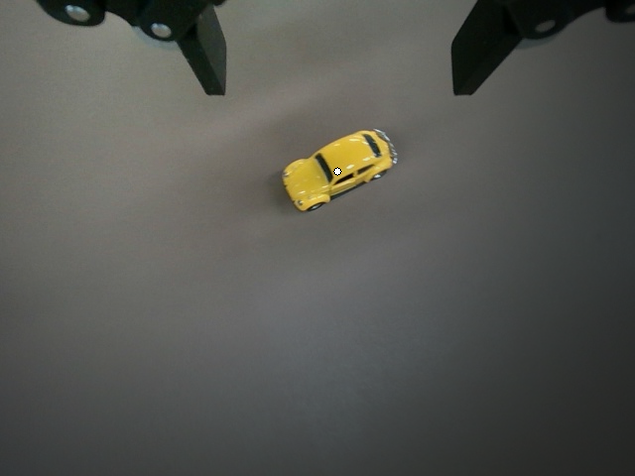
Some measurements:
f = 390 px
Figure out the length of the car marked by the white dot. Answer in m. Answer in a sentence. The physical length of the car marked by the white dot comes to roughly 0.107 m.
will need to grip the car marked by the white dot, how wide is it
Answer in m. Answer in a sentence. The width across the car marked by the white dot works out to 0.048 m.
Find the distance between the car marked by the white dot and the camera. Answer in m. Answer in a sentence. The car marked by the white dot is at a depth of 0.344 m.
